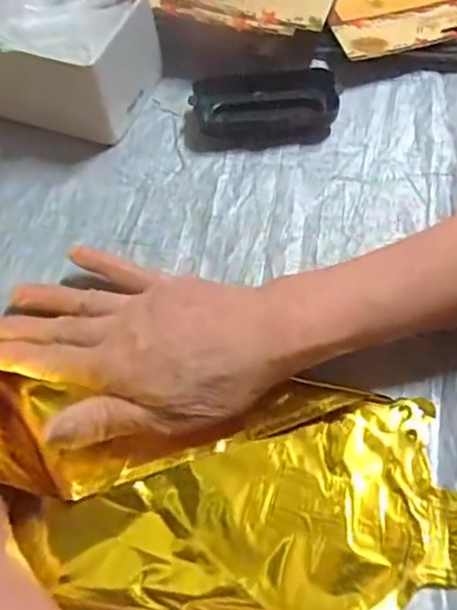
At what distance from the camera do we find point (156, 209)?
428 millimetres

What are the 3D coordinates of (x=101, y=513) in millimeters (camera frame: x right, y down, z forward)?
(-62, 103, 340)

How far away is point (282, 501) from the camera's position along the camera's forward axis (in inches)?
13.15

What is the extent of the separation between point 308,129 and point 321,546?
0.282 m

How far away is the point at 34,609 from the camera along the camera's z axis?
0.284 metres

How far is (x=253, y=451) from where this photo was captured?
347 mm

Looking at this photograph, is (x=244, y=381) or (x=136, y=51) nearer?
(x=244, y=381)

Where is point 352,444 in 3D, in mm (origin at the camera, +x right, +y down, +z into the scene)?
(69, 74, 340)

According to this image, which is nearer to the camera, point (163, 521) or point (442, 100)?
point (163, 521)

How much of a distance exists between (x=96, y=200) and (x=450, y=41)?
11.92 inches

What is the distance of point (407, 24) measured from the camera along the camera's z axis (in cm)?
45.9

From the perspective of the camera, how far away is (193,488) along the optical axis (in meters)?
0.342

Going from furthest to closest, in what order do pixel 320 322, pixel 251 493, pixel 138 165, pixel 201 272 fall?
pixel 138 165
pixel 201 272
pixel 251 493
pixel 320 322

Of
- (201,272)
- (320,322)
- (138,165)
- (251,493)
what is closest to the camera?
(320,322)

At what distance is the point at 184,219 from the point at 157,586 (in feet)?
0.713

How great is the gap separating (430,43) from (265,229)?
21.0cm

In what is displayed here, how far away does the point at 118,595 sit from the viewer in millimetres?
319

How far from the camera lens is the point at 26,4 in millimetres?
418

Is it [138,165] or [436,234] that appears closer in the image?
[436,234]

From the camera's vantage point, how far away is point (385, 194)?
0.412 meters

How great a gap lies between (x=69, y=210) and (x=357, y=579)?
0.292m

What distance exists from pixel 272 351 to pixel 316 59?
0.959 ft

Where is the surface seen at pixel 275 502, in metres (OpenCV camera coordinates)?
(0.026, 0.100, 0.334)
